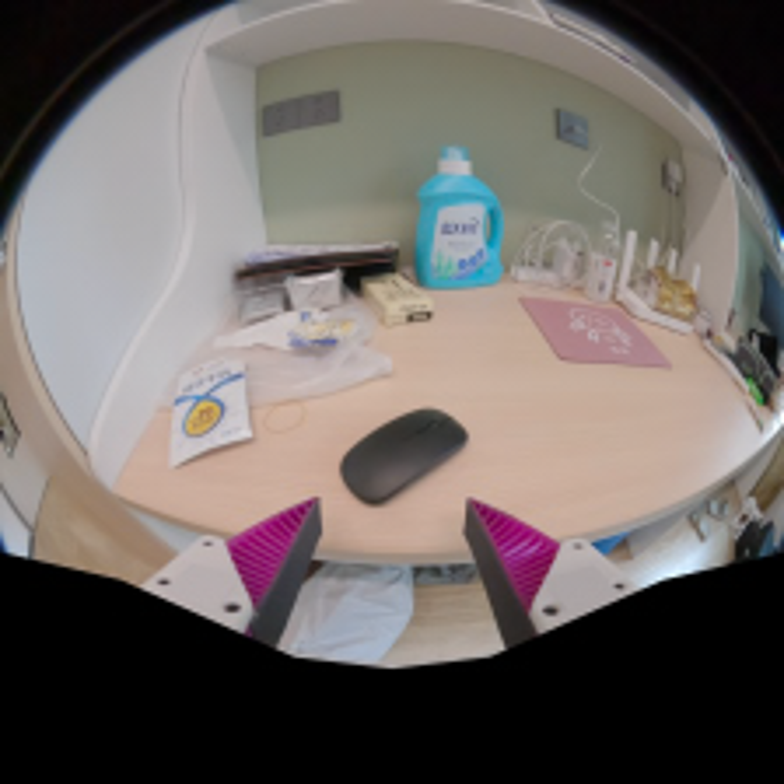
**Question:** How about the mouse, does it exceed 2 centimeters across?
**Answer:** yes

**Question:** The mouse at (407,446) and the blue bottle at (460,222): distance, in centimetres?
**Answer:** approximately 41.5 centimeters

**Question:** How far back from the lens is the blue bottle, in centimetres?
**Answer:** approximately 46.2 centimeters

